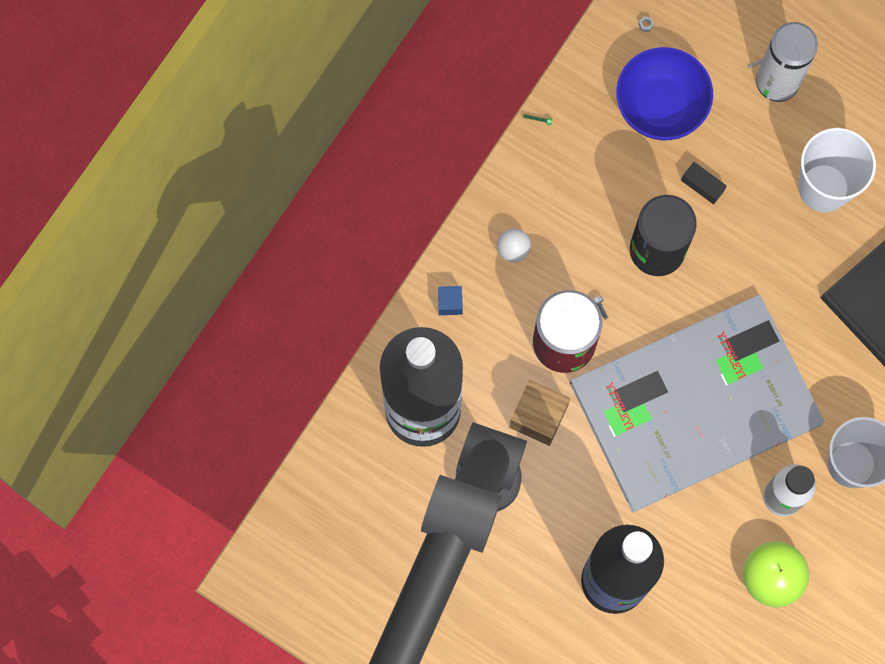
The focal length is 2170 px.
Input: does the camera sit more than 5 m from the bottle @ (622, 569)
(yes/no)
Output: no
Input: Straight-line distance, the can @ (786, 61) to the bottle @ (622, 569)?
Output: approx 0.63 m
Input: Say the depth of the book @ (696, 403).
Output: That's 2.51 m.
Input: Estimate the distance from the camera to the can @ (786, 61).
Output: The can @ (786, 61) sits about 2.48 m away.
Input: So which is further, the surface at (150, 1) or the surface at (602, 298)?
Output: The surface at (150, 1) is farther.
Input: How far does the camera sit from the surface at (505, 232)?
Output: It's 2.54 m away.
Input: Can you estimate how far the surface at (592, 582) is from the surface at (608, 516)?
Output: About 0.16 m, straight-line.
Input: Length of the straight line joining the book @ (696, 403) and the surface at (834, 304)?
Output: About 0.20 m.
